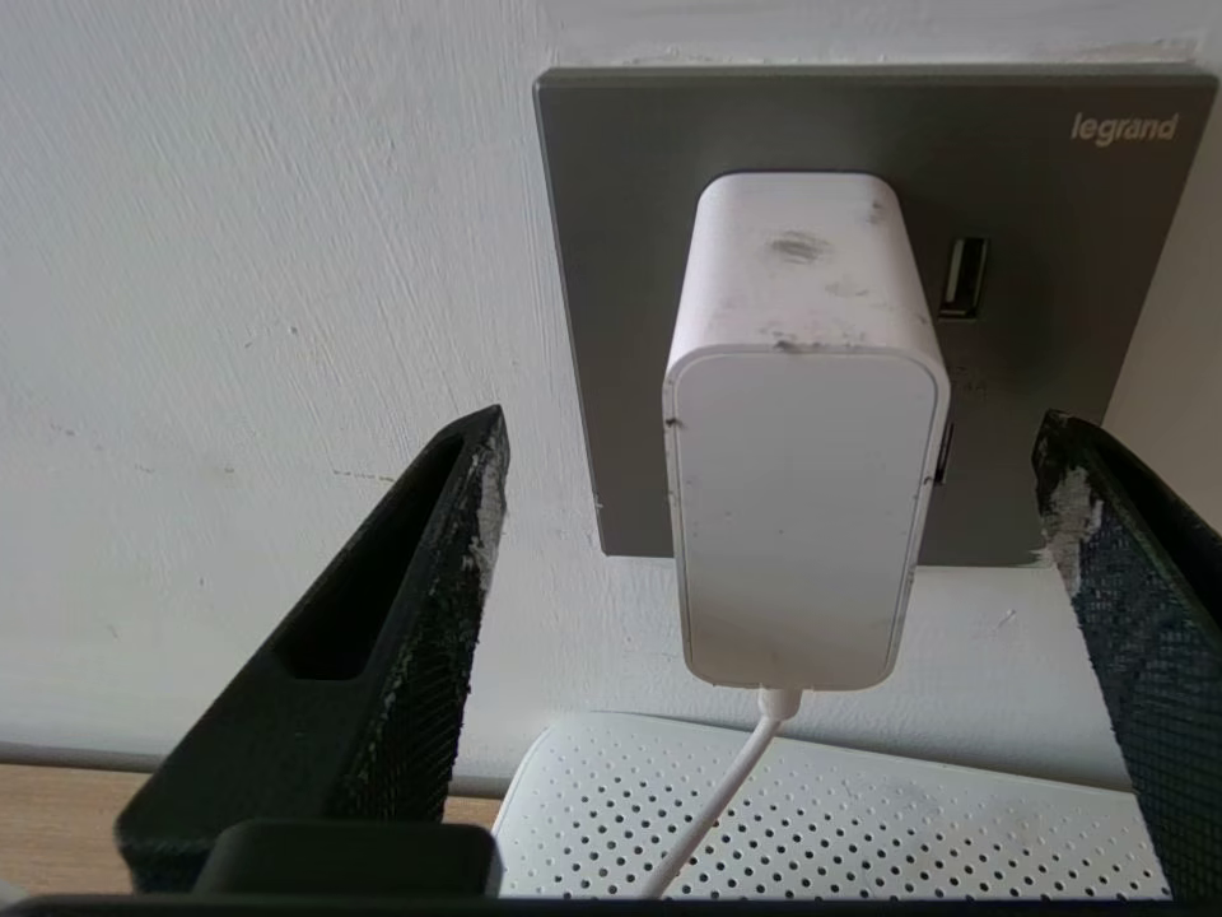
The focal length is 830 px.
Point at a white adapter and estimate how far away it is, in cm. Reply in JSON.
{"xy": [803, 510], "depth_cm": 9.1}
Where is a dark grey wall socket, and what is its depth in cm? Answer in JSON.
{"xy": [626, 255], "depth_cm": 11.6}
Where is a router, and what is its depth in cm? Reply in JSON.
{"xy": [908, 827], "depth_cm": 20.4}
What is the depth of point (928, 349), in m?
0.08
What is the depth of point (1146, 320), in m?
0.12
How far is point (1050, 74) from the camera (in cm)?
9.9
